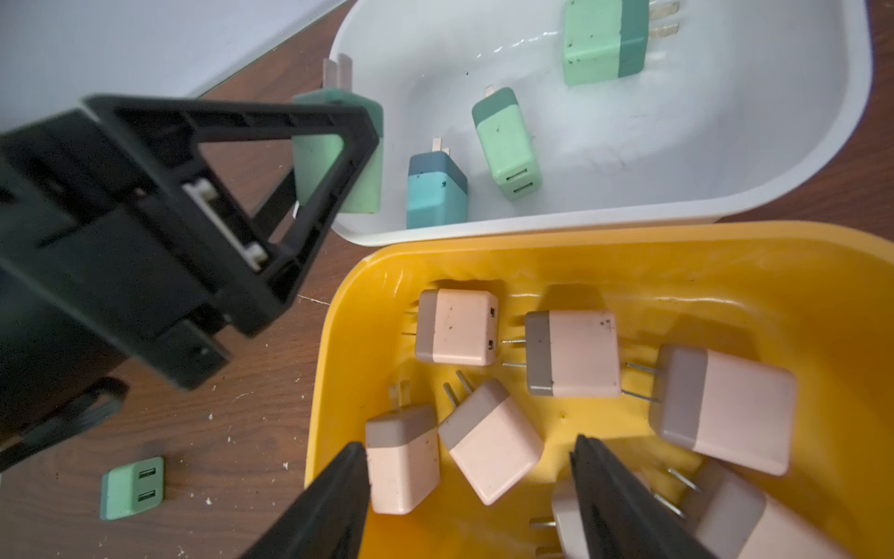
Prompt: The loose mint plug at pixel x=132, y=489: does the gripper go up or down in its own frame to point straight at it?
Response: Down.

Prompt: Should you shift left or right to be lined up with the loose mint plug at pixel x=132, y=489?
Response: Left.

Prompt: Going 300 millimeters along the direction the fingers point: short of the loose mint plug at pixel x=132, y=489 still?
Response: No.

